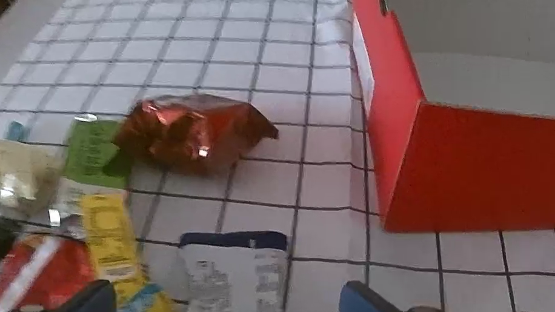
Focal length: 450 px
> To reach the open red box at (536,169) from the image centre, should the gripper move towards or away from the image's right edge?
towards
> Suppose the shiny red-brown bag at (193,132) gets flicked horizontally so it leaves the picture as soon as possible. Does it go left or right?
left
